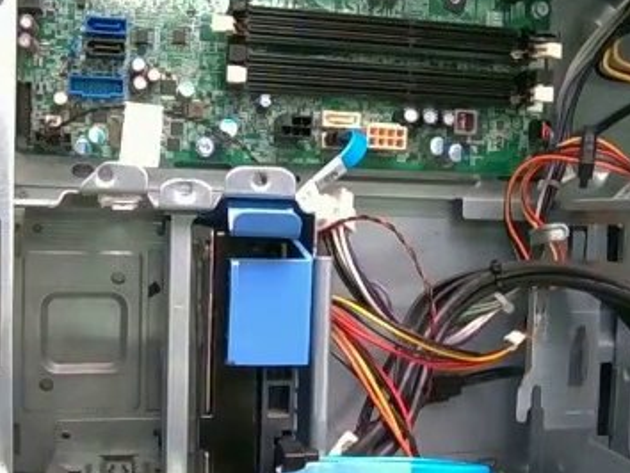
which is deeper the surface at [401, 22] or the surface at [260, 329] The surface at [401, 22].
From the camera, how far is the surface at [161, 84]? 11.5 inches.
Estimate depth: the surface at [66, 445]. 11.9 inches.
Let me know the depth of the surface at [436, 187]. 13.4 inches.
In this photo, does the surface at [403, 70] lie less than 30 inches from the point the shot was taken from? Yes.
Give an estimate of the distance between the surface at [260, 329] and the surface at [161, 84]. 6.3 inches.
